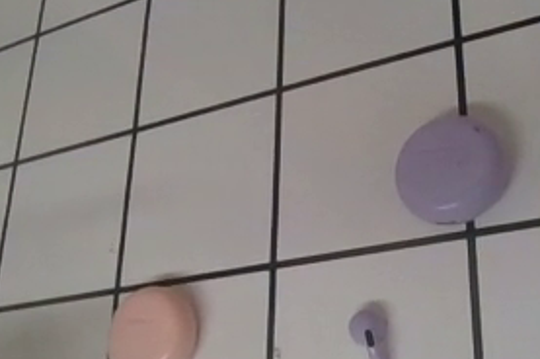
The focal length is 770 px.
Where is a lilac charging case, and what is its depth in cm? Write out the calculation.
Position in the image: (453, 172)
Opposite edges: (405, 201), (497, 139)
Apparent size = √((497 - 405)² + (201 - 139)²) = 111 px
True size ≈ 4.8 cm
Distance from the camera = focal length · true size / apparent size = 770 · 4.8 / 111 = 33.3 cm
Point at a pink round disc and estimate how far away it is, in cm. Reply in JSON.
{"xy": [153, 338], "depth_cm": 37.7}
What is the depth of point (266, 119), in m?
0.414
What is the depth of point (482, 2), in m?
0.373
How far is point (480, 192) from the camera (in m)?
0.325
